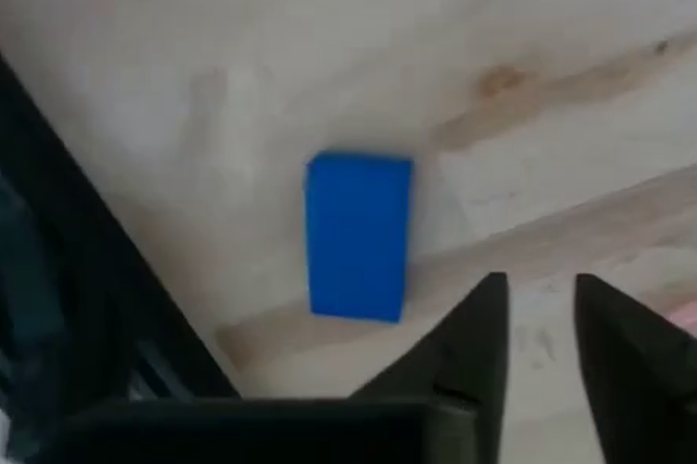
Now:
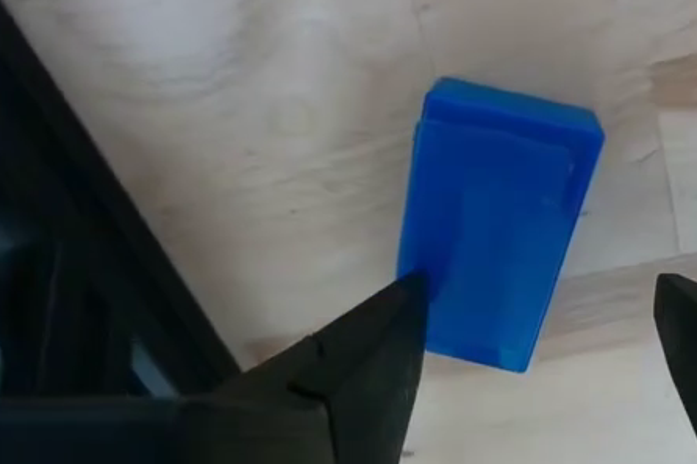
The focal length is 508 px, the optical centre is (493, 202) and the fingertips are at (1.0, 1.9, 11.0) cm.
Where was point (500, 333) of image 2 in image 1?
[375, 300]
